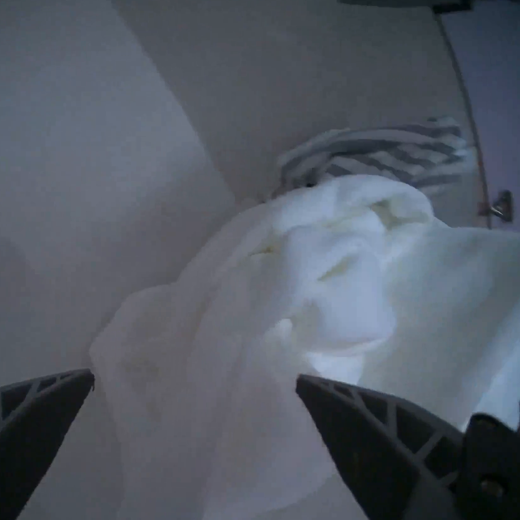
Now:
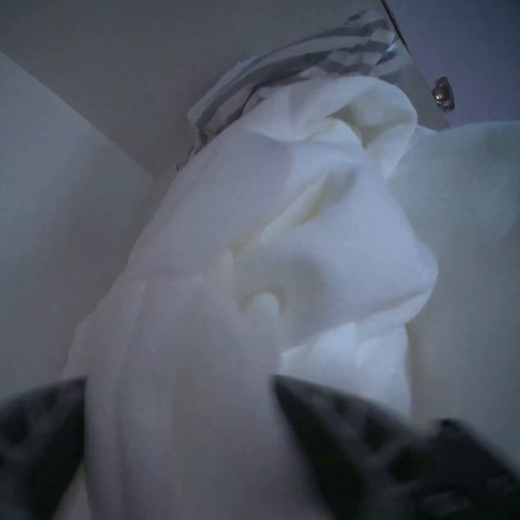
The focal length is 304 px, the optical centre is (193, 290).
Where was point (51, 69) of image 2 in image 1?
[183, 86]
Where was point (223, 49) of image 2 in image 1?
[324, 114]
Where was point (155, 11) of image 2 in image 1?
[279, 68]
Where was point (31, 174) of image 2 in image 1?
[139, 165]
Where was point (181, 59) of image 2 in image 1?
[288, 112]
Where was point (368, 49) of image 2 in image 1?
[436, 149]
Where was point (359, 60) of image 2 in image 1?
[426, 156]
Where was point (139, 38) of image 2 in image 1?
[259, 85]
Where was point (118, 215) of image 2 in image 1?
[194, 220]
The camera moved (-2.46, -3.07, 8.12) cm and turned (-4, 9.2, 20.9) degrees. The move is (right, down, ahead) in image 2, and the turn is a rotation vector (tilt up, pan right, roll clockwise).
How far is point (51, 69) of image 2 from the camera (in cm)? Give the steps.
Same point in image 1: (183, 86)
Lens distortion: too large to triangulate
Depth ~ 47.5 cm
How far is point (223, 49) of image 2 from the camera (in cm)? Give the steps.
Same point in image 1: (324, 114)
Lens distortion: too large to triangulate
Depth ~ 41.3 cm
